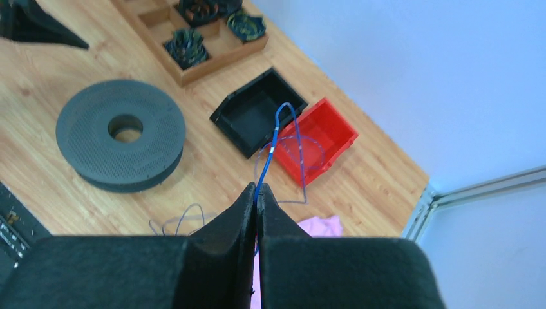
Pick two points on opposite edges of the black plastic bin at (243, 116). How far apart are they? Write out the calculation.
Physical size ≈ 18.0 cm
Opposite edges: (227, 136), (288, 84)
Apparent size = √((288 − 227)² + (136 − 84)²) = 80 px
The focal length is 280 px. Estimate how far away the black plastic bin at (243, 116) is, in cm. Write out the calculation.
Distance = focal length × physical size ÷ apparent size = 280 × 18.0 ÷ 80 = 63.0 cm
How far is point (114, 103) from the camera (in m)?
0.484
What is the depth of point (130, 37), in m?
0.619
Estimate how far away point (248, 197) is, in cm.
12.0
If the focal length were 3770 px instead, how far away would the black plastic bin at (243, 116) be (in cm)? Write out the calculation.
Distance = focal length × physical size ÷ apparent size = 3770 × 18.0 ÷ 80 = 848.2 cm
